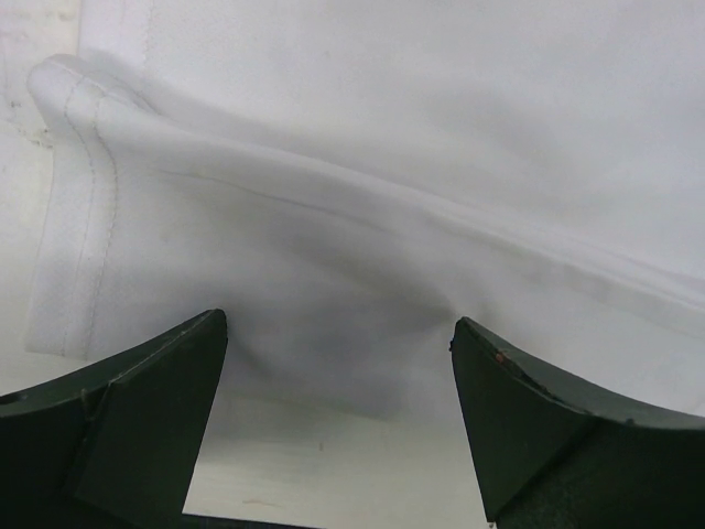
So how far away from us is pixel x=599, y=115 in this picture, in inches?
The camera is 6 inches from pixel x=599, y=115.
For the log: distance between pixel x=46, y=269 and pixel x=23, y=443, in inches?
It comes to 4 inches.
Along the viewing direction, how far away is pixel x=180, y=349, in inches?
4 inches, roughly.
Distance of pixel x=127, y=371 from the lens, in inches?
I'd estimate 3 inches.
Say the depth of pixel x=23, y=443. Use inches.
2 inches.
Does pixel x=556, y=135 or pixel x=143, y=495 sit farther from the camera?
The more distant is pixel x=556, y=135.
